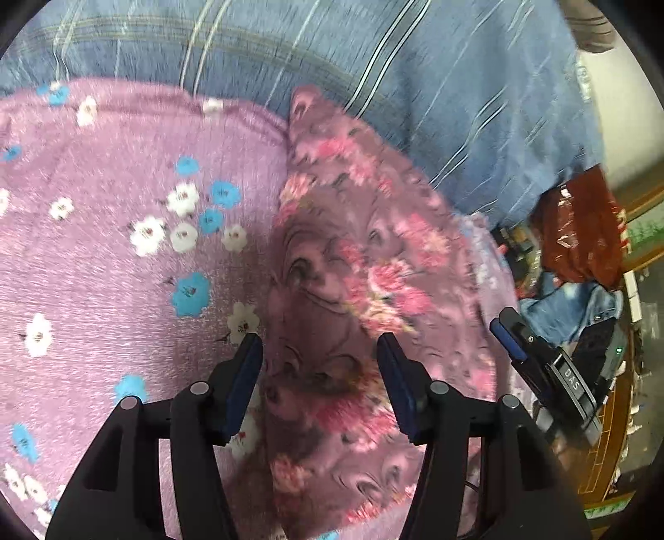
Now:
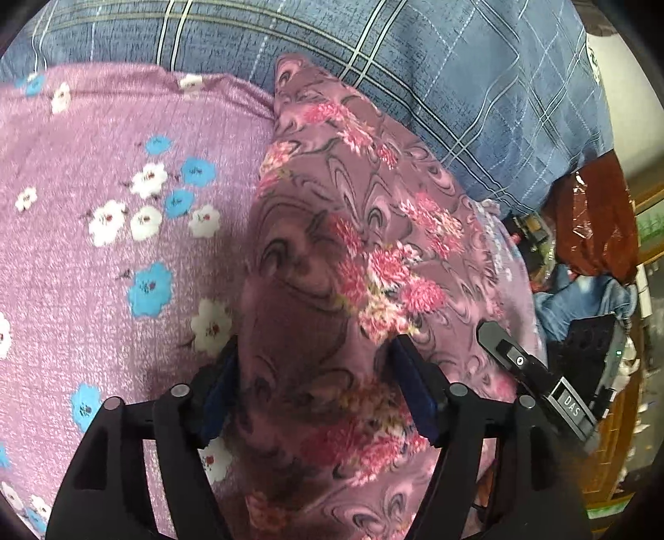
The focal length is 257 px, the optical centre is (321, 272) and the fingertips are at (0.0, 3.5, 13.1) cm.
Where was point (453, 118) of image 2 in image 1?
[445, 142]
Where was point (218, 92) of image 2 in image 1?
[236, 117]
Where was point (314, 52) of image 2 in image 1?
[324, 84]
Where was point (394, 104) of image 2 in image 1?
[392, 131]
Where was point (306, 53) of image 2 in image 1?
[317, 85]
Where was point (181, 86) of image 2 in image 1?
[204, 110]
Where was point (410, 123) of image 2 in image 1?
[405, 148]
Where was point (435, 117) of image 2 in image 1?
[429, 141]
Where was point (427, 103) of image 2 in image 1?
[421, 129]
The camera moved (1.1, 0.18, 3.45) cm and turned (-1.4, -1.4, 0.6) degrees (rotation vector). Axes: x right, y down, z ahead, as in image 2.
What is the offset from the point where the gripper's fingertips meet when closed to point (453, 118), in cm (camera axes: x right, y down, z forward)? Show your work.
Same point in image 1: (445, 142)
Lens distortion: too large to triangulate
Estimated depth ≈ 20.9 cm
Right of the camera ≈ 14.1 cm
Down from the camera ≈ -16.3 cm
From the fingertips = (right, down, depth) - fingertips = (14.1, -16.3, 20.9) - (0.0, 3.5, 13.1) = (14.1, -19.8, 7.8) cm
Between the fingers? no
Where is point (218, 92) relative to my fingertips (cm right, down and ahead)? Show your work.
Same point in image 1: (236, 117)
Lens distortion: too large to triangulate
Estimated depth ≈ 16.4 cm
Right of the camera ≈ -8.6 cm
Down from the camera ≈ -15.1 cm
From the fingertips = (right, down, depth) - fingertips = (-8.6, -15.1, 16.4) - (0.0, 3.5, 13.1) = (-8.6, -18.6, 3.3) cm
Between the fingers? no
